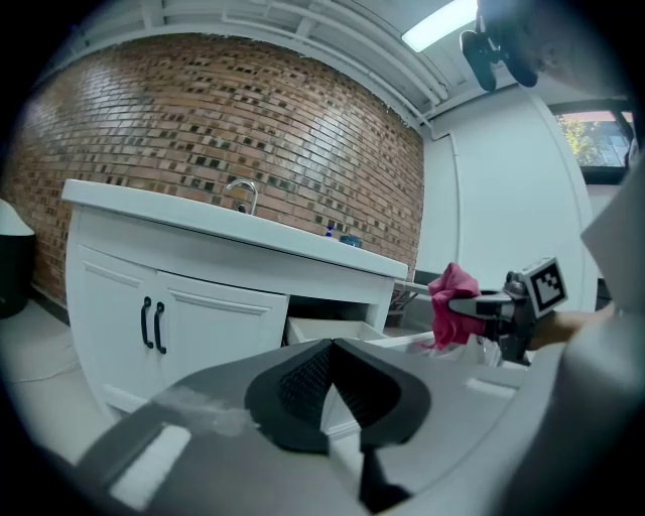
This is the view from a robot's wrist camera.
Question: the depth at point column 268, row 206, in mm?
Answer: 742

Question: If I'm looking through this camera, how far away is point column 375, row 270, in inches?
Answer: 16

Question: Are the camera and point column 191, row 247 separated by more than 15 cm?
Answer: yes

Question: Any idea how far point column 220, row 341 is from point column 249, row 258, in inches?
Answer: 8

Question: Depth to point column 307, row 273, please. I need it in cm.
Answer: 36

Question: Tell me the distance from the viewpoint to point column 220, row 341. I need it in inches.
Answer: 11

